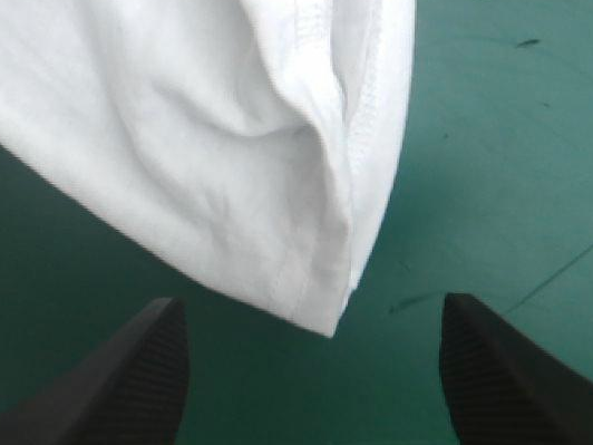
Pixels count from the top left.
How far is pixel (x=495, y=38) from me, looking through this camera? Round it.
0.15 m.
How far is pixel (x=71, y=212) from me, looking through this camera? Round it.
0.16 m.
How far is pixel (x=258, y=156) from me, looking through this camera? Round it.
0.15 m.
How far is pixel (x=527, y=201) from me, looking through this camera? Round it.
0.16 m.
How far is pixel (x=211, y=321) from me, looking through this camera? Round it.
0.17 m.
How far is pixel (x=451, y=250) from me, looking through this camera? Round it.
0.16 m.
